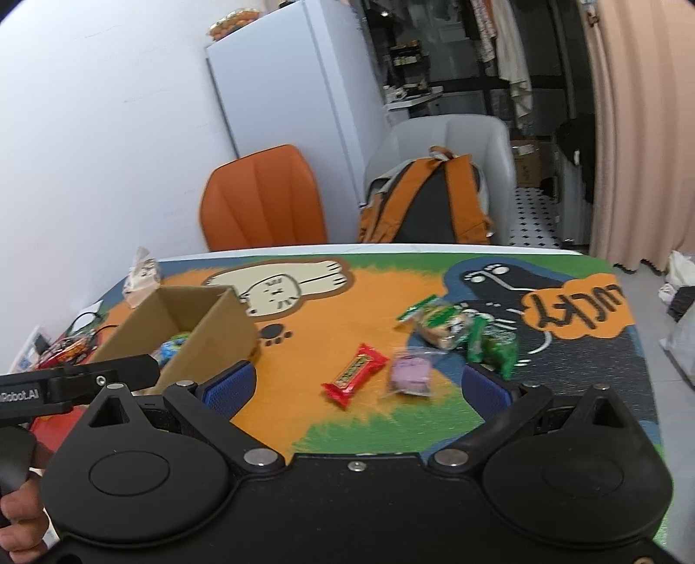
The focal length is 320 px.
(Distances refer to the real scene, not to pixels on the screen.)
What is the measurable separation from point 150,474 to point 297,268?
20.62 inches

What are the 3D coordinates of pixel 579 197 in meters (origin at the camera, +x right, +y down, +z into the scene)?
(1.149, -0.459, 1.343)

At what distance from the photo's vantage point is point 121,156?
778mm

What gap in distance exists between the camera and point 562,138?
1.268 meters

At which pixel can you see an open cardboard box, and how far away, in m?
(226, 330), 0.322 m

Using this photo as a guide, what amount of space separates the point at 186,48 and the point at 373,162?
922 mm

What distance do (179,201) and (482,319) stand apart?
1.097 m

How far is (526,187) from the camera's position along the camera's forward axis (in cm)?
242.4

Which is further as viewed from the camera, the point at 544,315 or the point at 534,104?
the point at 534,104

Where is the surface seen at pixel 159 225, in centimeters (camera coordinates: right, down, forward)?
(-67.3, -20.8, 95.3)

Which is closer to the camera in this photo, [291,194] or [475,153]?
[475,153]

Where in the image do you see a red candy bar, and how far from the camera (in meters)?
(355, 374), 0.307 meters

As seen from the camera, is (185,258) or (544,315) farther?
(185,258)

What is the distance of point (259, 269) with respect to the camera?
0.595 m

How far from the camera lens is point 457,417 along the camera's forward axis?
0.845 feet

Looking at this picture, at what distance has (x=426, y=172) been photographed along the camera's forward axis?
78.3 cm

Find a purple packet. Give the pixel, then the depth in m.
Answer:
(411, 374), 0.283 m

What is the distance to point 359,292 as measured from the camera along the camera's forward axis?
0.454 metres

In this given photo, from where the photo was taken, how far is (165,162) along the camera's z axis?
3.087ft

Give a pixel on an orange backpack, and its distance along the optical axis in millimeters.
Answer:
(428, 204), 747 millimeters

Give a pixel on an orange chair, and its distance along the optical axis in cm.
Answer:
(261,200), 115.5 cm

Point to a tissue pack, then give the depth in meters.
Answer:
(141, 278), 0.602 meters

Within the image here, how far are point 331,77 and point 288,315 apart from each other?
891 mm
